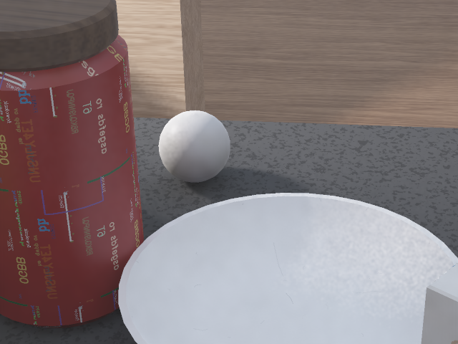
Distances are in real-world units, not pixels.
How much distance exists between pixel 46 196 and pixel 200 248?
0.277 ft

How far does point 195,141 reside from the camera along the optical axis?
17.95 inches

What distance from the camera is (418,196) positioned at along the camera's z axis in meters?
0.46

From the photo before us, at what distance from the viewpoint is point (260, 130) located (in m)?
0.53

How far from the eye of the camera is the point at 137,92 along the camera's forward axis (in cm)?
159.9

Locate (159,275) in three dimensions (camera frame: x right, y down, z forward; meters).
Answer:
(-0.029, 0.043, 0.376)

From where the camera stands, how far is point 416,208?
450 mm

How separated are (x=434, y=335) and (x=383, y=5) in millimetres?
2452

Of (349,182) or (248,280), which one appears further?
(349,182)

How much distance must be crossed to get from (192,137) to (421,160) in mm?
130

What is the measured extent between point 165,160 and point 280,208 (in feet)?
0.27

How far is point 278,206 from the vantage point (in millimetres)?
410

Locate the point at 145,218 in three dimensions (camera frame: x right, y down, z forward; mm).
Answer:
(-41, 23, 448)

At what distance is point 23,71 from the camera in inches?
12.52

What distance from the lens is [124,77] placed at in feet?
1.13

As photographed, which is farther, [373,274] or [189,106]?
[189,106]

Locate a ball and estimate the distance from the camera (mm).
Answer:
(194, 146), 456 mm

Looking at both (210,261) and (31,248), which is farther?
(210,261)
